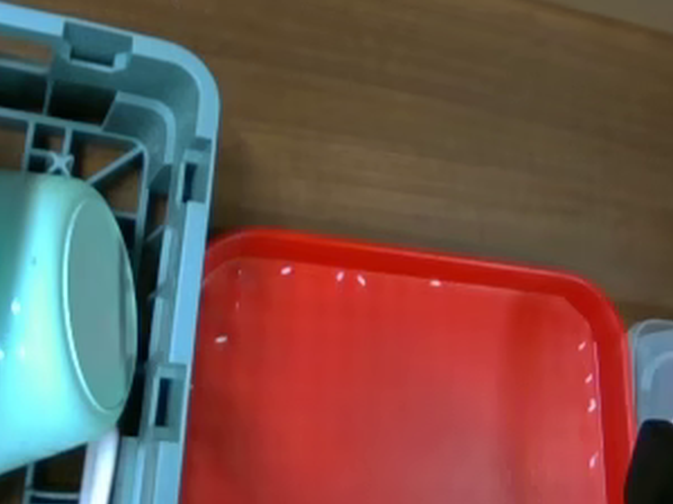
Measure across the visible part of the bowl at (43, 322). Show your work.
Real span ~ 10.5 cm
Edges: (15, 466), (80, 181)
Span in pixels = sqrt((80 - 15)**2 + (466 - 181)**2) = 292 px
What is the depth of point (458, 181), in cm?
47.6
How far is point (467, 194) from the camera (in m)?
0.47
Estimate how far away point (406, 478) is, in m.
0.41
